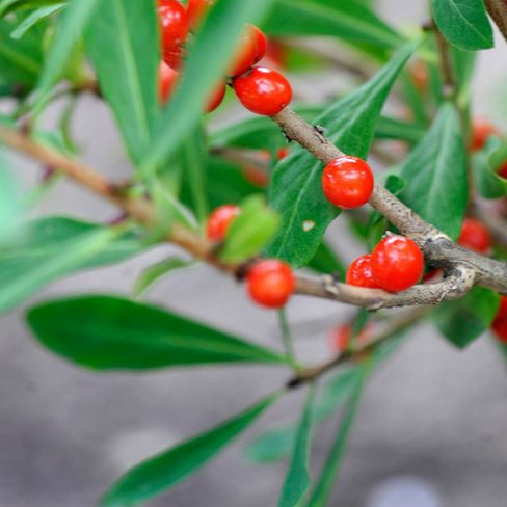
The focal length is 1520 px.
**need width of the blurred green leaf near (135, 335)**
0.012m

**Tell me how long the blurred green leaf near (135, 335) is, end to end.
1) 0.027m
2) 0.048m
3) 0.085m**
2

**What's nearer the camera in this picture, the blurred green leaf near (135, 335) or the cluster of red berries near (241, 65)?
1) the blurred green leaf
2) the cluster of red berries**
2

